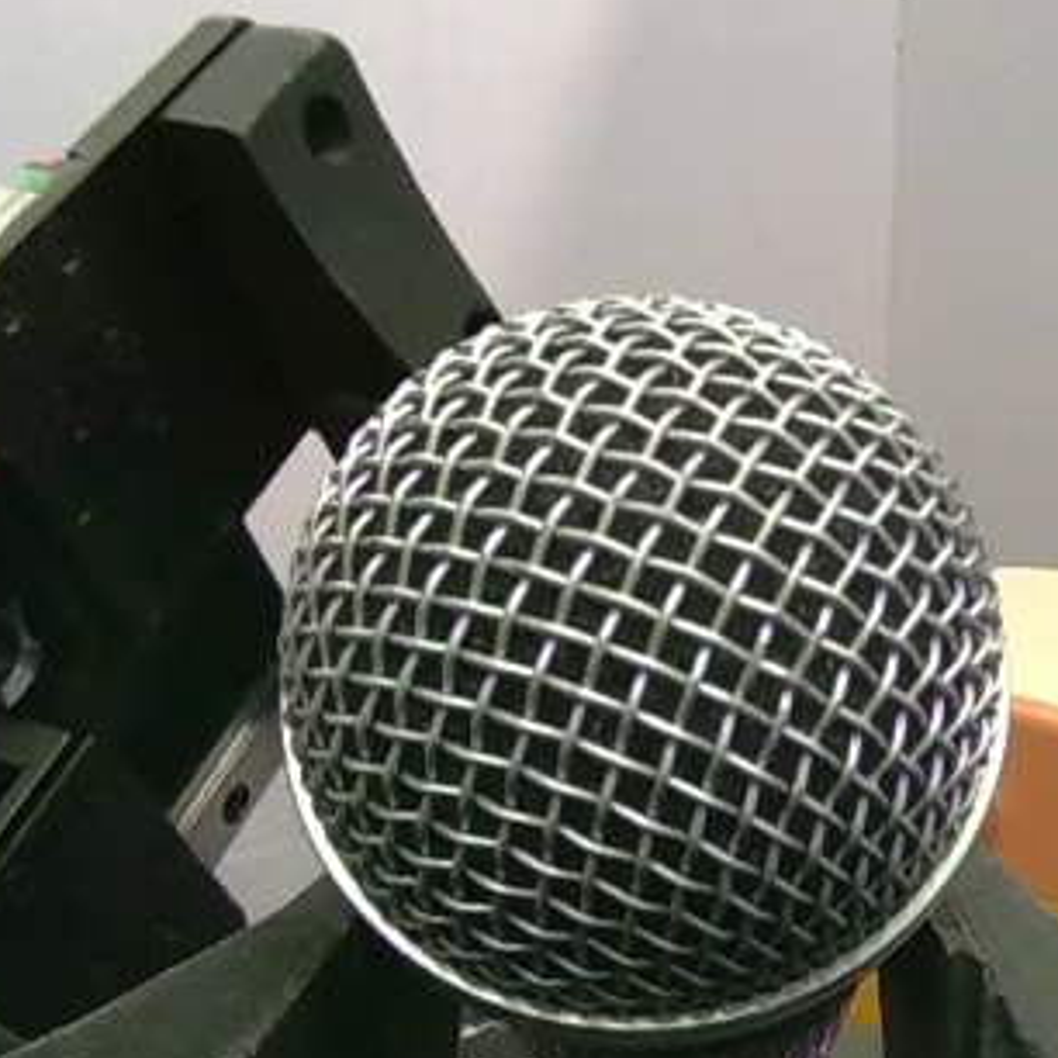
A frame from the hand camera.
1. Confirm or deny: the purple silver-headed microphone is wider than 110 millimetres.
no
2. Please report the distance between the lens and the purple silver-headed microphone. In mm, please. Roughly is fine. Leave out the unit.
89
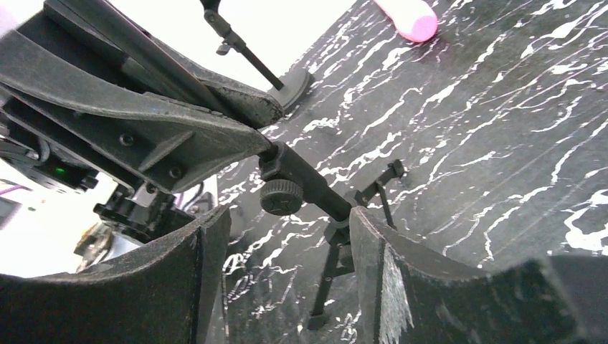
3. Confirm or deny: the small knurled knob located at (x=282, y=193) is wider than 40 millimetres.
no
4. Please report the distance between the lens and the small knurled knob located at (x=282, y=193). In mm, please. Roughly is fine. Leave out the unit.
152
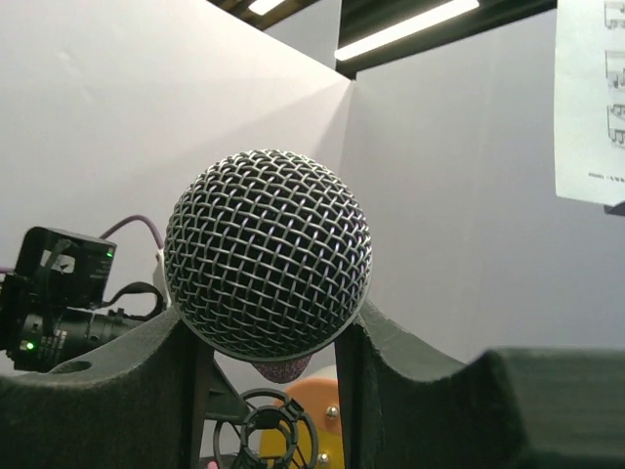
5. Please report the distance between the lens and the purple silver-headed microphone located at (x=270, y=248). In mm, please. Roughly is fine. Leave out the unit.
90
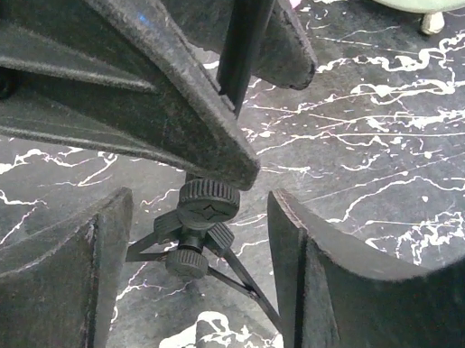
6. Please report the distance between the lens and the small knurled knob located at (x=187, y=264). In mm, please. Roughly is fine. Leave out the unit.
194
